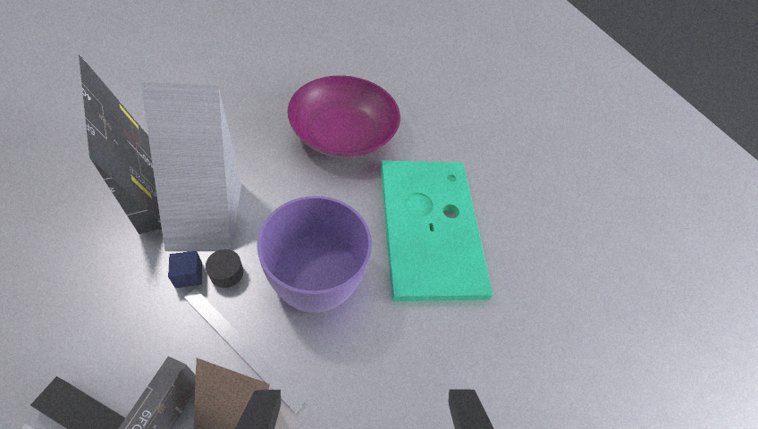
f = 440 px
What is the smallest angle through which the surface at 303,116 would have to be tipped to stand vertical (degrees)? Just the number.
51
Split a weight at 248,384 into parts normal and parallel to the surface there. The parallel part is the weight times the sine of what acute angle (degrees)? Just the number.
64
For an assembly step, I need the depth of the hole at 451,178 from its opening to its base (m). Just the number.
0.004
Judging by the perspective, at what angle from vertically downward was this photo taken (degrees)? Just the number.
35
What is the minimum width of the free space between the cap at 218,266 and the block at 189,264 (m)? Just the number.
0.007
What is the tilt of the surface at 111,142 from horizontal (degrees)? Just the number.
77
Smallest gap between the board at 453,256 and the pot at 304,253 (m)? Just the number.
0.032
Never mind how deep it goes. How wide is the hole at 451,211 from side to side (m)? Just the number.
0.020
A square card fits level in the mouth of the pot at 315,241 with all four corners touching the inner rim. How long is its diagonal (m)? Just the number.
0.101
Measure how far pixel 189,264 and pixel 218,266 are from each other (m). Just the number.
0.027
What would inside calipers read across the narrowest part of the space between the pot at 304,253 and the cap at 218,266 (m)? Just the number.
0.026
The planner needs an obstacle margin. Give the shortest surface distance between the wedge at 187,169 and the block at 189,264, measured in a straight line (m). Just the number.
0.013
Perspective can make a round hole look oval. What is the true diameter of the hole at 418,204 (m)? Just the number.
0.035
